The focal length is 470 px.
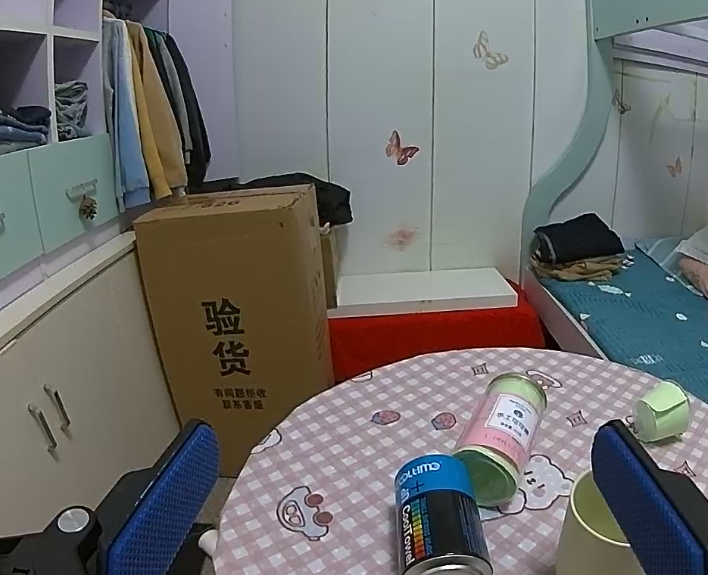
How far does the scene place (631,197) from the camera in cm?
173.7

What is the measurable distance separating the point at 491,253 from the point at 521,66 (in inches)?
30.65

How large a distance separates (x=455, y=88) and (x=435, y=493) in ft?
5.309

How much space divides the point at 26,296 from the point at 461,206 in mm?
1530

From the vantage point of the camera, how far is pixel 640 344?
112.3 centimetres

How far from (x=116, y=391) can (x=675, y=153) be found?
223.9 centimetres

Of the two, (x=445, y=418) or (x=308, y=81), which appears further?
(x=308, y=81)

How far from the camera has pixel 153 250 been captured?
3.663 ft

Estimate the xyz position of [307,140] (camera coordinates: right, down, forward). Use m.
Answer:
(-0.185, -0.557, 1.715)

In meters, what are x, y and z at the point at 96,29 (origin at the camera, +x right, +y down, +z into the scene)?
(-0.741, -0.714, 1.021)

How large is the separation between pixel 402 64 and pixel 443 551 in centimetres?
167.1

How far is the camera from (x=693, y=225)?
175.5 centimetres

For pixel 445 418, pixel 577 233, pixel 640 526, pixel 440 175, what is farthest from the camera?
pixel 440 175

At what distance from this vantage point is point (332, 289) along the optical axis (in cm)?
156.7

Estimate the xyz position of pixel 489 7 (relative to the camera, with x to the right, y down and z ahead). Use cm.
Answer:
(48.8, -107.4, 149.7)

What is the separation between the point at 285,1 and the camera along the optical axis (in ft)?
4.969

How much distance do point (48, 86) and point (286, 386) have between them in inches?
39.32

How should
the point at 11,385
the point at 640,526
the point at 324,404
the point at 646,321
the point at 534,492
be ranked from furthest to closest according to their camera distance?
1. the point at 646,321
2. the point at 11,385
3. the point at 324,404
4. the point at 534,492
5. the point at 640,526

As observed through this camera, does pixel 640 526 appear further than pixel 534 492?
No

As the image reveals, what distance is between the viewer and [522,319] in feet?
5.016

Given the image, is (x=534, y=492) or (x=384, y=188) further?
(x=384, y=188)

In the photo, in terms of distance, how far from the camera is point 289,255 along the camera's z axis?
1.110 m

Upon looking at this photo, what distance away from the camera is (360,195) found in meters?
1.791
